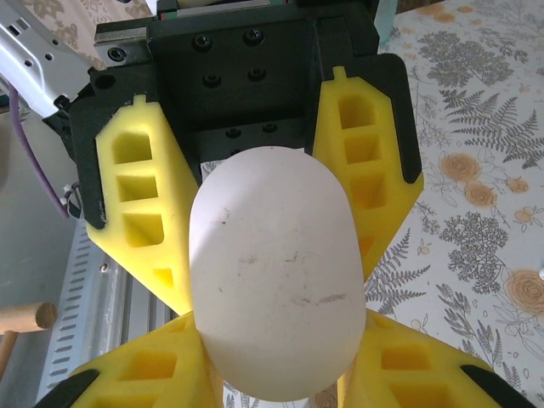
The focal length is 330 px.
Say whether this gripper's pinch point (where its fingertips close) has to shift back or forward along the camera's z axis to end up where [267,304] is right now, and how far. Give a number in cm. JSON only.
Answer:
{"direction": "back", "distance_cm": 2.1}

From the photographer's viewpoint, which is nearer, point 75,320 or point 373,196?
point 373,196

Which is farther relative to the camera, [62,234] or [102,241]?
[62,234]

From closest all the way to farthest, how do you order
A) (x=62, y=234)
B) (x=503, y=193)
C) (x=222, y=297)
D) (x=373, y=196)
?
(x=222, y=297) < (x=373, y=196) < (x=503, y=193) < (x=62, y=234)

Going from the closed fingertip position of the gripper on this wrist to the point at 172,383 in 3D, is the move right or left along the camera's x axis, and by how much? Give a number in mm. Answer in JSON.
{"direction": "left", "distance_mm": 19}

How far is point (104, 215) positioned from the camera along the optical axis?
0.299ft

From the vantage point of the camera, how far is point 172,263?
0.291ft

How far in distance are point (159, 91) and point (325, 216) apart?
6.5cm

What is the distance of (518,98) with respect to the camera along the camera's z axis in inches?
16.27

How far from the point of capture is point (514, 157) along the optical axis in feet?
1.196

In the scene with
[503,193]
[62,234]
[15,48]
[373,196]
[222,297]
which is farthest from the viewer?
[62,234]

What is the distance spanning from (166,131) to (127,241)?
33 mm

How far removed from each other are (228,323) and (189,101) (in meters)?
0.085

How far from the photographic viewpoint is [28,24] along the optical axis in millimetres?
289

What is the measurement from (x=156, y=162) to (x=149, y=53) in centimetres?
4.1

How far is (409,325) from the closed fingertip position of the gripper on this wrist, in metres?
0.236

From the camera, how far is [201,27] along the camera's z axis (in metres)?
0.103

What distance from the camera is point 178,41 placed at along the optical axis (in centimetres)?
10.5

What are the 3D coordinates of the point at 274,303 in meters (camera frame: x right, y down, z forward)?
(0.000, 0.022, 0.073)

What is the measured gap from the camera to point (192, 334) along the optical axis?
0.252 ft

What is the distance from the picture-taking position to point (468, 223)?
33.0 cm

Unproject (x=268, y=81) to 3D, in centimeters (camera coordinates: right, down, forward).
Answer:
(-0.2, -4.5, 12.1)

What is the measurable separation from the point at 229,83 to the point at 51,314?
0.359 m

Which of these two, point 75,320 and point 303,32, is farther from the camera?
point 75,320

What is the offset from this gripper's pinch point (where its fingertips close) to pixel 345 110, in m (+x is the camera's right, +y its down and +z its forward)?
(0.020, -0.064, 0.008)

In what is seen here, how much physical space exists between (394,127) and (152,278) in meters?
0.080

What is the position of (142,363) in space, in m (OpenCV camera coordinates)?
(-0.026, 0.032, 0.066)
